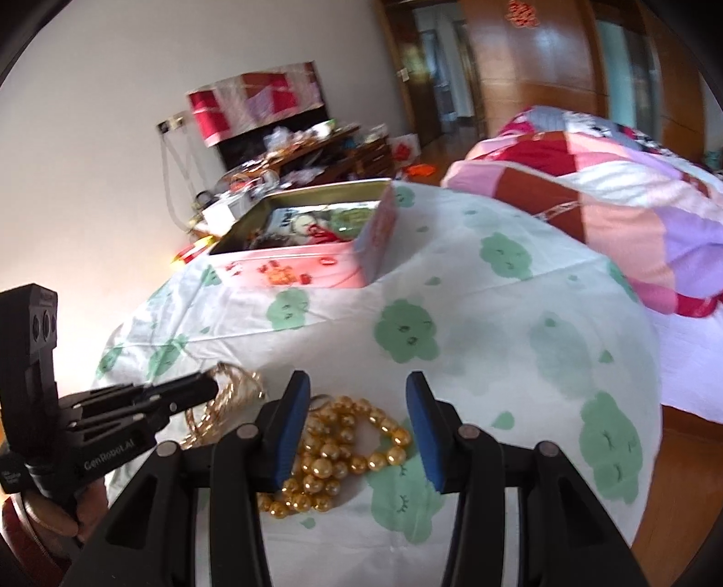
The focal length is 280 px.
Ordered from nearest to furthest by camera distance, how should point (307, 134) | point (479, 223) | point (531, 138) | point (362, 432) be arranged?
point (362, 432) < point (479, 223) < point (531, 138) < point (307, 134)

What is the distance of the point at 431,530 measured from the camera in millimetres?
95

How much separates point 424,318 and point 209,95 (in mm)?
1578

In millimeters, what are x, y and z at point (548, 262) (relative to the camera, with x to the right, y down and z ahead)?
(164, -29, 205)

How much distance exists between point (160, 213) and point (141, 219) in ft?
0.392

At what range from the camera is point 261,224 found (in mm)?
392

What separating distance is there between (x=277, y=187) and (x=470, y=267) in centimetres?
126.8

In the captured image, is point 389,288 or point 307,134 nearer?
point 389,288

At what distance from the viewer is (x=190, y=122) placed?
44.60 inches

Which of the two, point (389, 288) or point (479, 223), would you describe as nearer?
point (389, 288)

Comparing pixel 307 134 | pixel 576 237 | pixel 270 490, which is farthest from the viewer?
pixel 307 134

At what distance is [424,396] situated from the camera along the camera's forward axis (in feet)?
0.308

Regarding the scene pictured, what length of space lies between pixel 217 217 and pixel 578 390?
1.332 m

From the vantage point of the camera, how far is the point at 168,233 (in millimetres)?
1245

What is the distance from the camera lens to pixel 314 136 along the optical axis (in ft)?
4.634

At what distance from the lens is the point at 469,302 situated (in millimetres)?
204

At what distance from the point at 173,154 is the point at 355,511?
5.527 feet

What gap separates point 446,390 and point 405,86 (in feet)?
10.921

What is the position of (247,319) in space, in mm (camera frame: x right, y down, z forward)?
(-112, 25, 260)

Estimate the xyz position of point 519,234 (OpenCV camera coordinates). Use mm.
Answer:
(158, -61, 243)

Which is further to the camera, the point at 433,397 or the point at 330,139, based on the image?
the point at 330,139

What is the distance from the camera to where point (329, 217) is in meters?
0.343

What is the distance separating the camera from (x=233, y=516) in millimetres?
41
